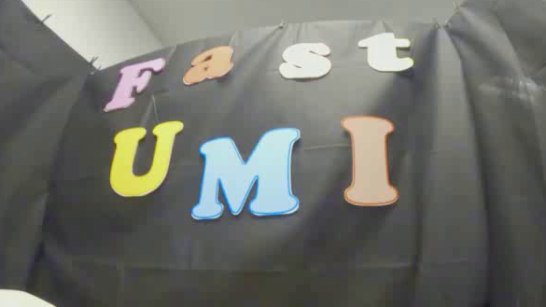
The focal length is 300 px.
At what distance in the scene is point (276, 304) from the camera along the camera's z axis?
2.698 feet

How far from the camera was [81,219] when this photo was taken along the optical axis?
107.8 cm

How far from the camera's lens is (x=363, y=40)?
1.225 meters

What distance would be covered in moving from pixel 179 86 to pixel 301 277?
105.3 cm

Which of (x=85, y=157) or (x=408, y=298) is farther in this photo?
(x=85, y=157)

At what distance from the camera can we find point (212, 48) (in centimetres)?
138.7

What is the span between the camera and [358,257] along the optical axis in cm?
83.5

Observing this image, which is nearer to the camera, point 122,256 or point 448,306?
point 448,306

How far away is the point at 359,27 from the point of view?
128.0 centimetres

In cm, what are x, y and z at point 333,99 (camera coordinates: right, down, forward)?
(22.0, -24.1, 110.2)

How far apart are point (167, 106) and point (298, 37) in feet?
2.210

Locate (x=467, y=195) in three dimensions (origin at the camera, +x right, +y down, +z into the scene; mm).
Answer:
(635, 130, 814)

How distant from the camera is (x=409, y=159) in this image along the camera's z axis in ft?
3.118

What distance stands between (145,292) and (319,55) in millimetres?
1276

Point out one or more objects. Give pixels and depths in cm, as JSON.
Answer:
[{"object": "black cloth wall", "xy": [296, 273], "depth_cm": 85.1}]

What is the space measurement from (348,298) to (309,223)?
302mm

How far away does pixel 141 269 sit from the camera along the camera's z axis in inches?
37.07
